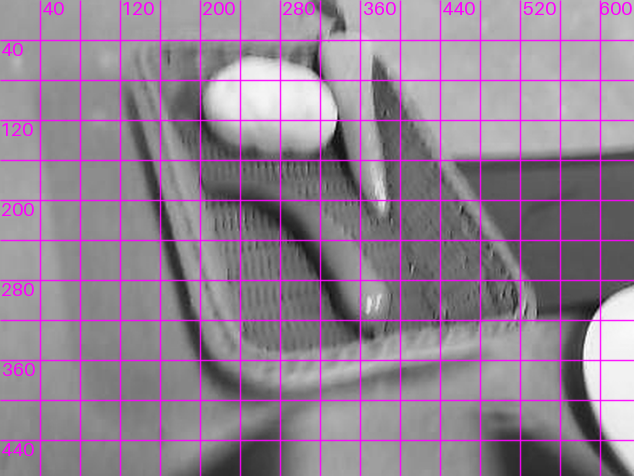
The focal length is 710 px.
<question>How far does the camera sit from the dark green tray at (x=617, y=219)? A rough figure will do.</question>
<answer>About 23 in</answer>
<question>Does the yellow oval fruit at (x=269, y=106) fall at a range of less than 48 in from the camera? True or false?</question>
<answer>True</answer>
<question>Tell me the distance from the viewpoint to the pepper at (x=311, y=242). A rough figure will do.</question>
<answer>About 18 in</answer>
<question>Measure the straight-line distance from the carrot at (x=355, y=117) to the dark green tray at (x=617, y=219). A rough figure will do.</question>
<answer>About 10 in</answer>
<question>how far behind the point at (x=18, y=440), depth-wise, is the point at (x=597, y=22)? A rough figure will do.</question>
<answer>About 19 in</answer>
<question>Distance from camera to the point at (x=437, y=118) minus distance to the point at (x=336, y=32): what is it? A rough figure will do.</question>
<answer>About 4 in</answer>
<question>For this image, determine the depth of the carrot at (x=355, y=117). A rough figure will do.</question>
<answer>About 20 in</answer>
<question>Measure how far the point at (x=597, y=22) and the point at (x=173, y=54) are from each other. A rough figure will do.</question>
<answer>About 22 in</answer>
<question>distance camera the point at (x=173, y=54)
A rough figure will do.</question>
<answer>About 20 in</answer>
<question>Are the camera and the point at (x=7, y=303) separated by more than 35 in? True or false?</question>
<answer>False</answer>
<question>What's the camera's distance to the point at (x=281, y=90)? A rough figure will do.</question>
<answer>About 19 in</answer>
